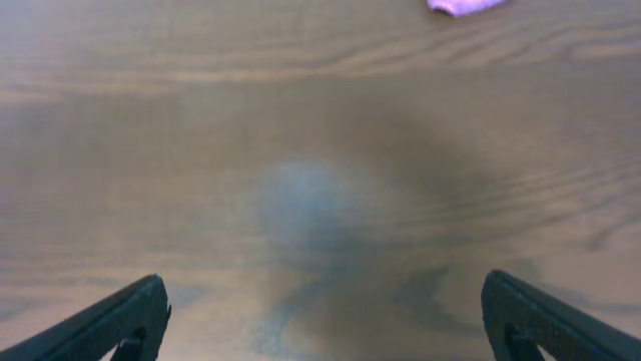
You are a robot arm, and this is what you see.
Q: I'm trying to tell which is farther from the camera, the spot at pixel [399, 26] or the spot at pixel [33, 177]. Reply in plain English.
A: Checking the spot at pixel [399, 26] against the spot at pixel [33, 177], the farther from the camera turns out to be the spot at pixel [399, 26].
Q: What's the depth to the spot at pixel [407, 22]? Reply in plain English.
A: The camera is separated from the spot at pixel [407, 22] by 33.5 centimeters.
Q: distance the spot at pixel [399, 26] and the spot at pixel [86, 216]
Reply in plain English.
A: The direct distance between the spot at pixel [399, 26] and the spot at pixel [86, 216] works out to 32.7 centimeters.
